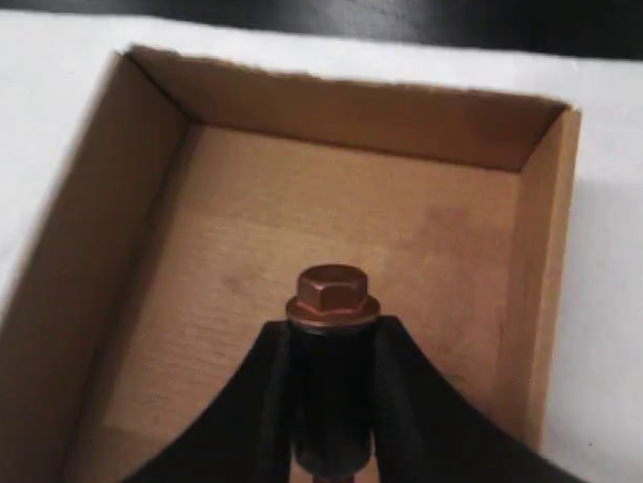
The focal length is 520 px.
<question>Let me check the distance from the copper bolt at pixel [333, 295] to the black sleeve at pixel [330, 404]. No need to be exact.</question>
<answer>About 2cm, straight-line.</answer>
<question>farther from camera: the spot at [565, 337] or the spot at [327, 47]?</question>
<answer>That would be the spot at [327, 47].</answer>
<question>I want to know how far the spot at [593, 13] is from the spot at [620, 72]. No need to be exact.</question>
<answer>About 3cm apart.</answer>
